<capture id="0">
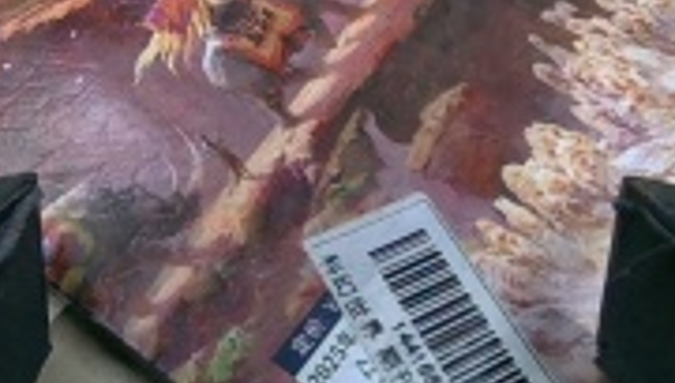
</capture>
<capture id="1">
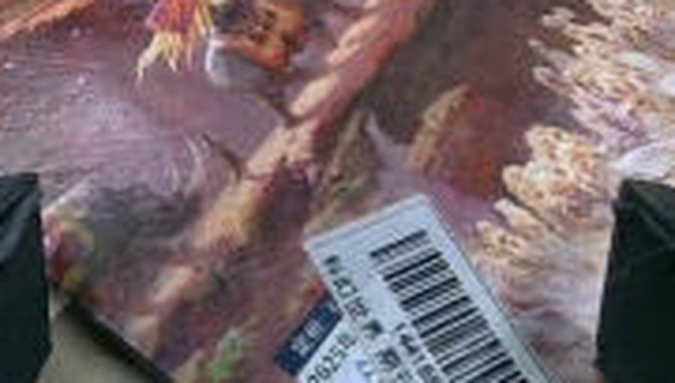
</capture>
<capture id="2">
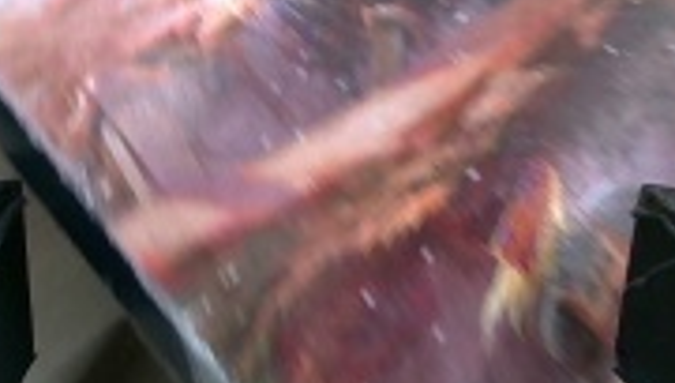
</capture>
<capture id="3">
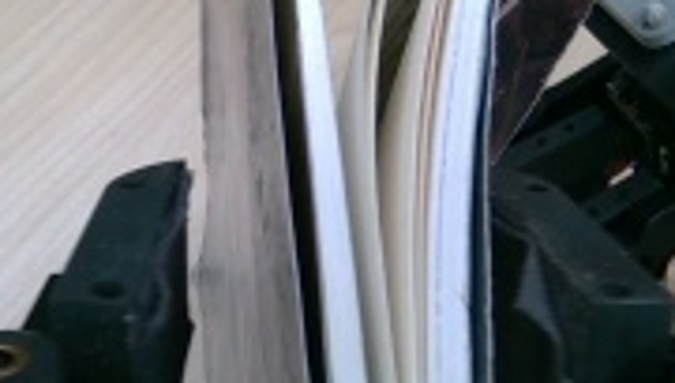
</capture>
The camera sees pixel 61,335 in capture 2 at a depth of 0.12 m.
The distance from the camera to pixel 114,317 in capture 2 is 0.12 m.
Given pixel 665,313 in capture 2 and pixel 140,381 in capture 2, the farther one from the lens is pixel 140,381 in capture 2.
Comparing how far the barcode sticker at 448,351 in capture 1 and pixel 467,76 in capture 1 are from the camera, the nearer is the barcode sticker at 448,351 in capture 1.
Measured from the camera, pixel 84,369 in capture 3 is 0.07 m away.
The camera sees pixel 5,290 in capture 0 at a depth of 0.08 m.
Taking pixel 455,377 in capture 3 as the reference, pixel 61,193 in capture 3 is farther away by 0.27 m.
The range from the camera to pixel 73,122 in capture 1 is 0.11 m.
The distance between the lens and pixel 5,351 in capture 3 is 0.07 m.
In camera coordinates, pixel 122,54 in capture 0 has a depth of 0.12 m.
